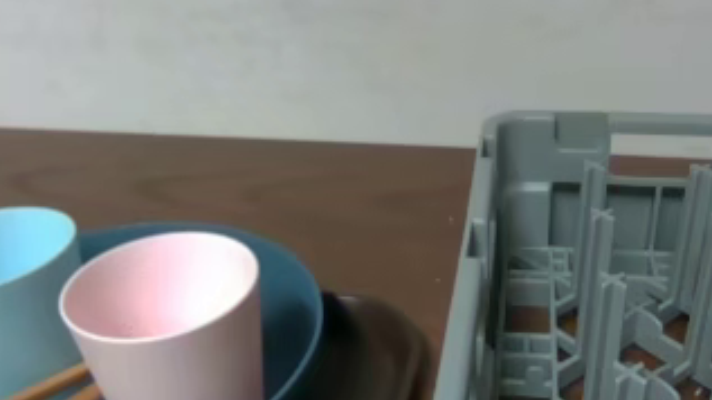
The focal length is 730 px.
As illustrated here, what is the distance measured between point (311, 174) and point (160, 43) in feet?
0.572

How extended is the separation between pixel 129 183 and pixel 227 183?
7.8 cm

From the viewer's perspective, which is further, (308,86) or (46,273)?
(308,86)

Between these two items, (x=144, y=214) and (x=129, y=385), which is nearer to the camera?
(x=129, y=385)

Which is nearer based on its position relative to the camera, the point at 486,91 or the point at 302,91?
the point at 486,91

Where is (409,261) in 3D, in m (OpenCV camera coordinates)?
(0.035, 0.039, 0.455)

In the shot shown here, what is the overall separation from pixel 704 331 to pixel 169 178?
1.349 feet

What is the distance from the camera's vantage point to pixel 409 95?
0.593 m

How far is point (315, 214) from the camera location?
1.706 feet

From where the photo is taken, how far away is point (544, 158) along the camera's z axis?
0.388 m

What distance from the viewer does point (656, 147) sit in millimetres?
565

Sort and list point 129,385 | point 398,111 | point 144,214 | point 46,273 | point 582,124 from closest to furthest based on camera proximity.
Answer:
point 129,385
point 46,273
point 582,124
point 144,214
point 398,111

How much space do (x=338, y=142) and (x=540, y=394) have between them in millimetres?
345

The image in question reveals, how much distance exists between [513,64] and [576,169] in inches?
7.51

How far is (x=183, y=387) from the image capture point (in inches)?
10.59

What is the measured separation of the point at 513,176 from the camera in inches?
15.55

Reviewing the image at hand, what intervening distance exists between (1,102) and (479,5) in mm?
444

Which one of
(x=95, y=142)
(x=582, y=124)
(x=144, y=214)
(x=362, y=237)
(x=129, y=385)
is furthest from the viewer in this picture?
(x=95, y=142)

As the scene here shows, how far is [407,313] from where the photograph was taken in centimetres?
40.6

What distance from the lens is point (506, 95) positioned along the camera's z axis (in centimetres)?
57.1

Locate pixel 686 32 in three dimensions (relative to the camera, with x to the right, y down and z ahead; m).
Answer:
(0.239, -0.121, 0.511)

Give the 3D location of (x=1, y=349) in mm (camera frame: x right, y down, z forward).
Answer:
(-142, 61, 307)

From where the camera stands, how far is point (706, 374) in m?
0.325
